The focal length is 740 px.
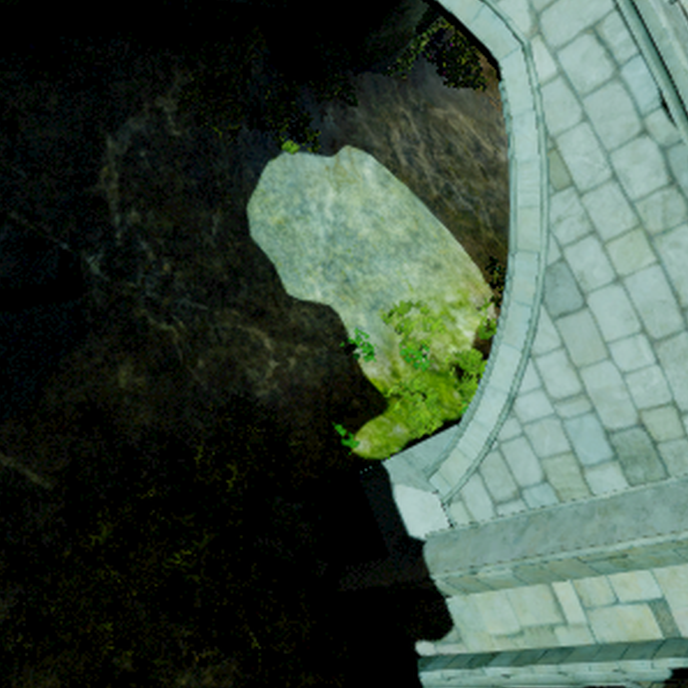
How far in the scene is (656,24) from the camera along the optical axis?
253 inches

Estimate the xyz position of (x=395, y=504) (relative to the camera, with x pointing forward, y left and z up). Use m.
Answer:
(9.26, -0.63, -1.91)

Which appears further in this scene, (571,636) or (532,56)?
(571,636)

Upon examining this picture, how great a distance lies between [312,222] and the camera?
1293 cm

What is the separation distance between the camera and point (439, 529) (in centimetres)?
914

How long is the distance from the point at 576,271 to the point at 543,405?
154cm

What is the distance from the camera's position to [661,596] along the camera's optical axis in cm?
753

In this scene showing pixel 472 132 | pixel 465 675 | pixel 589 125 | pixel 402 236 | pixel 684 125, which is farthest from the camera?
pixel 472 132

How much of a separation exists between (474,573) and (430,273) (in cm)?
680

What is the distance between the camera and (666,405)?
7.33 m

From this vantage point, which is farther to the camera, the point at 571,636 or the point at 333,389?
the point at 333,389

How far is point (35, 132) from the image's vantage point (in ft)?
32.6

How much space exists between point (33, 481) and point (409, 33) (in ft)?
31.6

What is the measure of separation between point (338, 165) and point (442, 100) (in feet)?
16.4

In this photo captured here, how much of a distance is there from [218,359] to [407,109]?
834 centimetres

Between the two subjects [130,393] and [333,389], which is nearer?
[130,393]

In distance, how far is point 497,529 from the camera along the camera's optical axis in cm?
846

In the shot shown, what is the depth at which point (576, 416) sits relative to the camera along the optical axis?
7.99 m

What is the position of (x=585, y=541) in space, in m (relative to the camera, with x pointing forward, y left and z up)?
(7.52, -2.35, -1.89)

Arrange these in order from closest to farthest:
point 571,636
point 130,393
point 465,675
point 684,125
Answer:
point 684,125, point 571,636, point 465,675, point 130,393

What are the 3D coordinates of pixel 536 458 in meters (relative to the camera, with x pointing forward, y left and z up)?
(8.42, -2.13, -1.23)

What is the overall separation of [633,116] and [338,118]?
326 inches

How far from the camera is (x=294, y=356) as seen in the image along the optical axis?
1148cm
